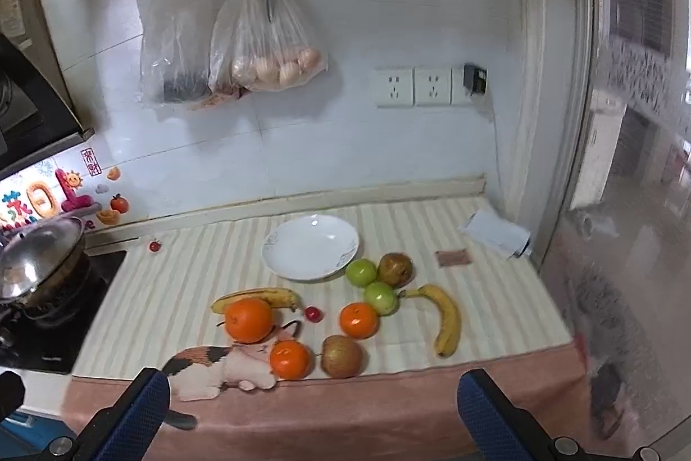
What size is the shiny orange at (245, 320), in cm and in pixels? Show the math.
Physical size ≈ 8.3 cm
Opposite edges: (224, 320), (273, 320)
Size in pixels = 273 - 224 = 49 px
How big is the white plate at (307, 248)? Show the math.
Physical size ≈ 20.9 cm
Opposite edges: (265, 262), (356, 232)
Size in pixels = √((356 - 265)² + (262 - 232)²) = 96 px
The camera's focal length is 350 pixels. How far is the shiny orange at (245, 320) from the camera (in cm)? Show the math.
Depth = focal length × physical size / size in pixels = 350 × 8.3 / 49 = 59.3 cm
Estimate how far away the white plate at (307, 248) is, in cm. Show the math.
Depth = focal length × physical size / size in pixels = 350 × 20.9 / 96 = 76.2 cm
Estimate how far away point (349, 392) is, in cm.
52.5
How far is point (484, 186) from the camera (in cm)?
84.6
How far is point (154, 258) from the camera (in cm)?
85.2
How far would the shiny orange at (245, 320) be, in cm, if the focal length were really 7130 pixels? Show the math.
Depth = focal length × physical size / size in pixels = 7130 × 8.3 / 49 = 1207.7 cm
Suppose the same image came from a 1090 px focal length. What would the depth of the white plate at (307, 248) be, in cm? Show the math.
Depth = focal length × physical size / size in pixels = 1090 × 20.9 / 96 = 237.3 cm
